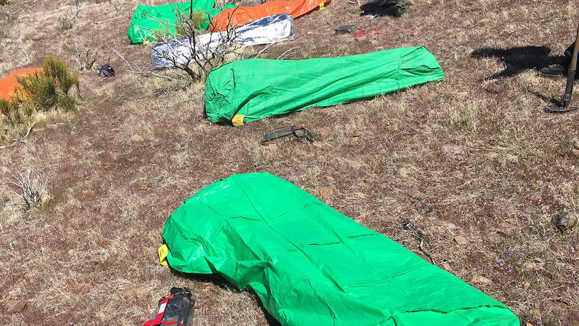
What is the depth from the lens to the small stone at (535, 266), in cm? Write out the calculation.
Edges: (524, 265), (543, 265)
Physical span parallel to the image plane ≈ 17.1 cm
Span in pixels = 543 - 524 = 19 px
Focal length ≈ 440 px
Depth = focal length · physical span / span in pixels = 440 · 17.1 / 19 = 396.0 cm
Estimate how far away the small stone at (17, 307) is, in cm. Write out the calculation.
Edges: (7, 312), (26, 302)
Physical span parallel to the image plane ≈ 22.7 cm
Span in pixels = √((26 - 7)² + (312 - 302)²) = 21 px
Depth = focal length · physical span / span in pixels = 440 · 22.7 / 21 = 475.6 cm
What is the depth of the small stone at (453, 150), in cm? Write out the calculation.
Edges: (442, 148), (464, 149)
Physical span parallel to the image plane ≈ 29.0 cm
Span in pixels = √((464 - 442)² + (149 - 148)²) = 22 px
Depth = focal length · physical span / span in pixels = 440 · 29.0 / 22 = 580.0 cm
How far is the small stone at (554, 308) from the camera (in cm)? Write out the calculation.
Edges: (540, 305), (567, 310)
Physical span parallel to the image plane ≈ 21.9 cm
Span in pixels = √((567 - 540)² + (310 - 305)²) = 27 px
Depth = focal length · physical span / span in pixels = 440 · 21.9 / 27 = 356.9 cm
